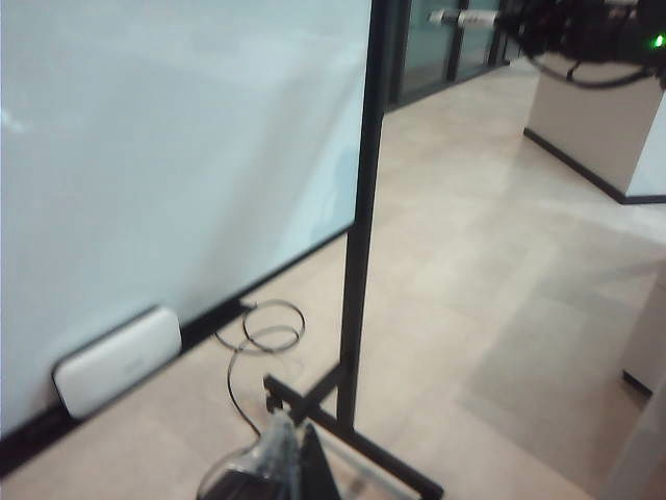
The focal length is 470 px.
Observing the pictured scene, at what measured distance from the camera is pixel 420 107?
4.04 metres

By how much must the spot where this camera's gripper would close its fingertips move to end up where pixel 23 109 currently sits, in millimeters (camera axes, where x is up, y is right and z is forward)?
(145, -233, 265)

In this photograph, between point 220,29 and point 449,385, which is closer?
point 220,29

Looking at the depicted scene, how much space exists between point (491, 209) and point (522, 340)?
1009mm

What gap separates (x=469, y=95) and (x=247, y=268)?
4.33 m

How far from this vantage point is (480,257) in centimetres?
206.9

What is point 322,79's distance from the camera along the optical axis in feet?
2.08

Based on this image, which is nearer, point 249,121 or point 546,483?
point 249,121

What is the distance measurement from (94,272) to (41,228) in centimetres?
7.0

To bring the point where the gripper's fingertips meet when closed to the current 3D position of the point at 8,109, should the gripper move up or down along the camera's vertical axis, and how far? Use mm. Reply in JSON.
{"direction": "up", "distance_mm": 143}

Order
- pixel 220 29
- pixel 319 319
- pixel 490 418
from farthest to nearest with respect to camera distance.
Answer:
pixel 319 319
pixel 490 418
pixel 220 29

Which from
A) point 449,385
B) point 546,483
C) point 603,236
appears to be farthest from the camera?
point 603,236

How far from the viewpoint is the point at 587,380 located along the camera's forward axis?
4.815ft

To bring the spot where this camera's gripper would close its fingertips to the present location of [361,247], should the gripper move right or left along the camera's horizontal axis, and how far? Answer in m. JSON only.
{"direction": "right", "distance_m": 0.046}

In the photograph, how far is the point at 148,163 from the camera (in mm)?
464

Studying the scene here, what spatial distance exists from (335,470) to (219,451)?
305mm

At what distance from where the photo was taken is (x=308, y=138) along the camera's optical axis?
0.65 metres

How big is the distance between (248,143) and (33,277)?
264mm

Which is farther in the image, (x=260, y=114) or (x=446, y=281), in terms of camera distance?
(x=446, y=281)

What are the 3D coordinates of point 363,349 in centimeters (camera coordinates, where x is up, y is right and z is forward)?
(-32.4, 7.1, 155.6)

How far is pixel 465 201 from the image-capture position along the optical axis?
2551 mm

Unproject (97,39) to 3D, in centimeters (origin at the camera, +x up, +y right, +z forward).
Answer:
(17.2, -19.9, 38.5)

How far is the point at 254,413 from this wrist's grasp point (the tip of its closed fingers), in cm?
132.4

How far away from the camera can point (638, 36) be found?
1.511ft

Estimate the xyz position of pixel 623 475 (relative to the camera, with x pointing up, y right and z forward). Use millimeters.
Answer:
(-519, 651, 1093)

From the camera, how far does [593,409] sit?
137.4cm

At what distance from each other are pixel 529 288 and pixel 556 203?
2.907 ft
